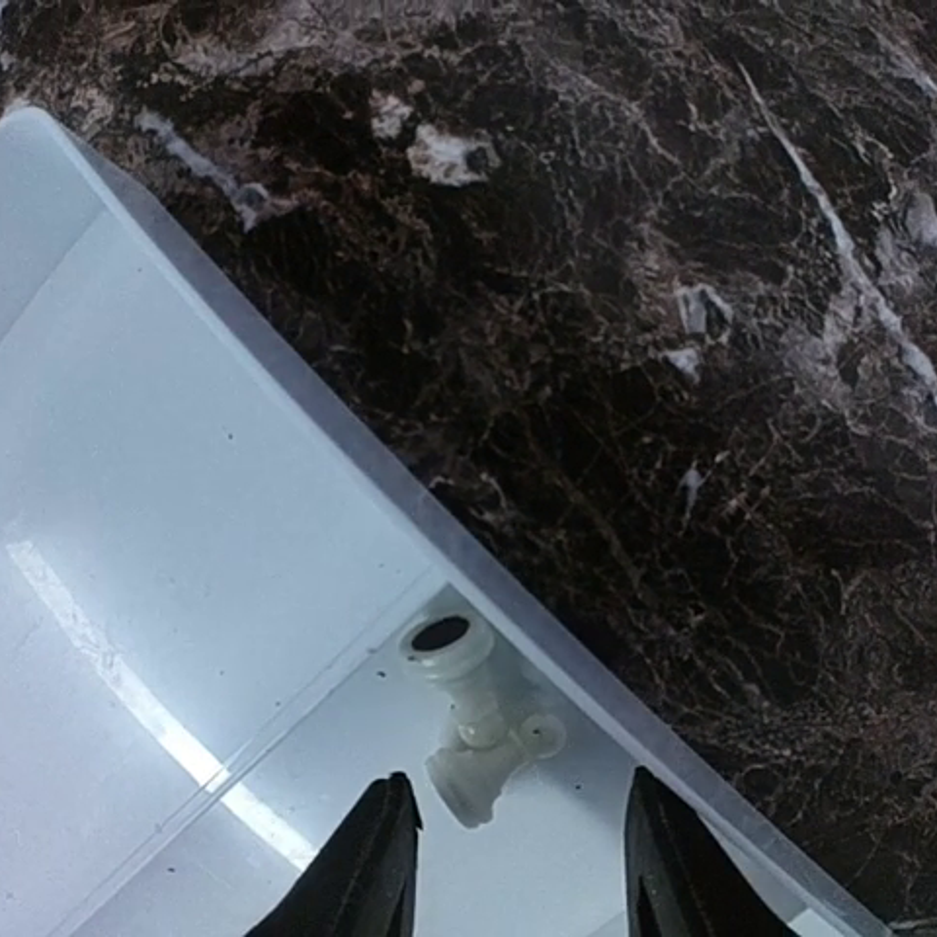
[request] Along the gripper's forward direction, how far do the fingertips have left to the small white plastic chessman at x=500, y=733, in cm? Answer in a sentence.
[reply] Projected onto the approach axis, the distance from the fingertips to the small white plastic chessman at x=500, y=733 comes to 1.8 cm.
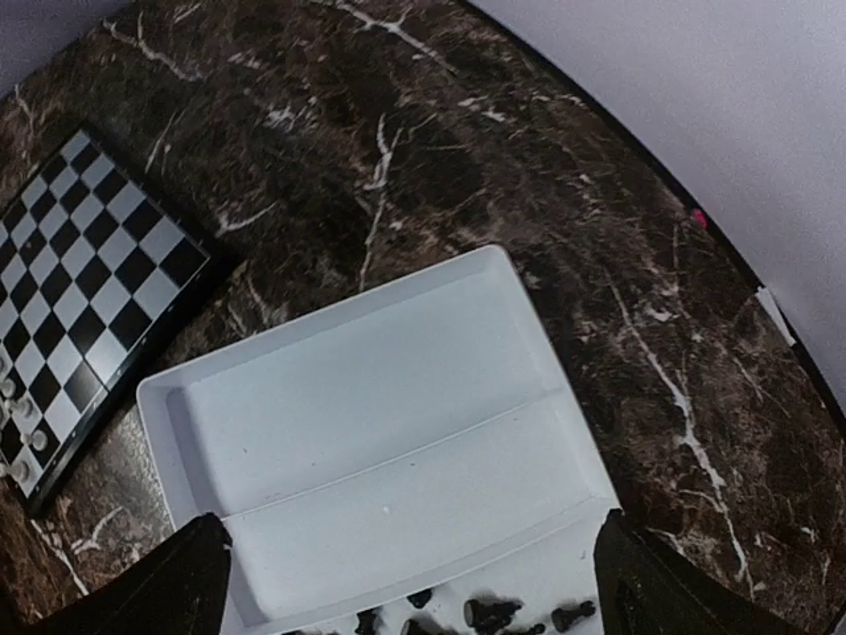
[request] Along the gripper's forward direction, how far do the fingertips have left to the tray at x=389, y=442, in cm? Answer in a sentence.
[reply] Projected onto the approach axis, the distance from the fingertips to the tray at x=389, y=442 comes to 16.4 cm.
